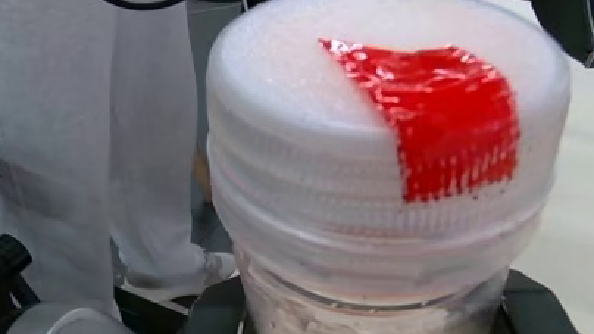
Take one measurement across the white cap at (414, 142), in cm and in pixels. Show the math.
Physical span ≈ 3.7 cm
Opposite edges: (210, 142), (557, 142)
Span in the image = 557 - 210 = 347 px
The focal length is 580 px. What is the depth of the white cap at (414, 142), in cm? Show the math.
Depth = focal length × physical span / span in the image = 580 × 3.7 / 347 = 6.2 cm
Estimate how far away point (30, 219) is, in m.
0.852
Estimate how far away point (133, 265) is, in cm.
114.7
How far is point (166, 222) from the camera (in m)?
1.091
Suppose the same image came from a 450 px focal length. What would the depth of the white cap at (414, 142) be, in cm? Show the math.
Depth = focal length × physical span / span in the image = 450 × 3.7 / 347 = 4.8 cm
